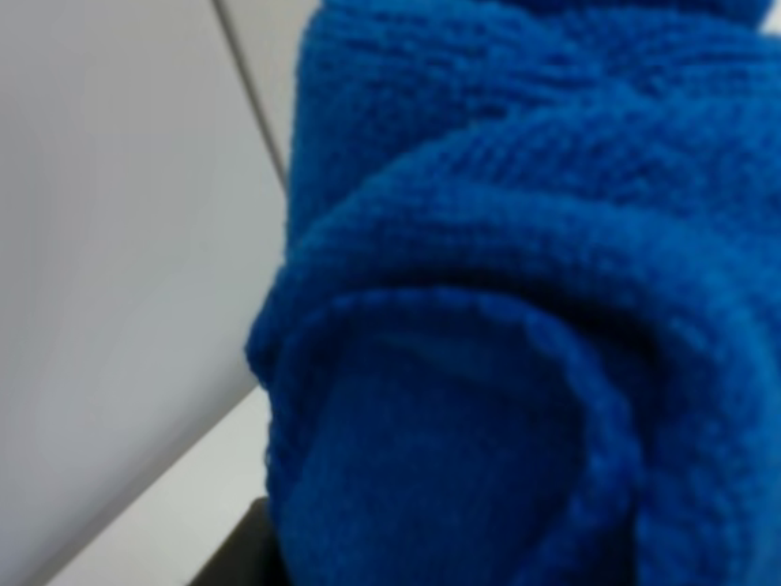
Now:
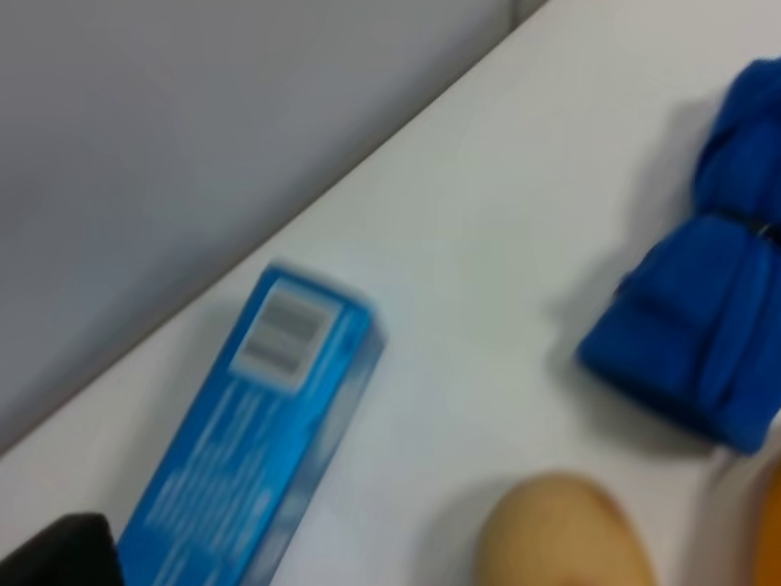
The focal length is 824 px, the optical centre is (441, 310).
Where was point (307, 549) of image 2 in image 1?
out of view
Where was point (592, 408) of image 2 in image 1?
out of view
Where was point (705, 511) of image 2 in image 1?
out of view
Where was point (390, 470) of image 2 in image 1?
out of view
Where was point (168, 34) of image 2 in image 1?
out of view
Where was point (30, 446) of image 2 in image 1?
out of view
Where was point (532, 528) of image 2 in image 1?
out of view
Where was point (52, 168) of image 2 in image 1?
out of view
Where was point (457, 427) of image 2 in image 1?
out of view
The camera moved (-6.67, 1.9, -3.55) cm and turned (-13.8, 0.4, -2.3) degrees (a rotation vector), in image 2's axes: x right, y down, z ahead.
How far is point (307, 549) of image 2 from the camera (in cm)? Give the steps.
In image 1: out of view, so can't triangulate
Depth ≈ 33.9 cm
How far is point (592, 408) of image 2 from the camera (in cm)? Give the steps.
In image 1: out of view, so can't triangulate
Depth ≈ 35.6 cm
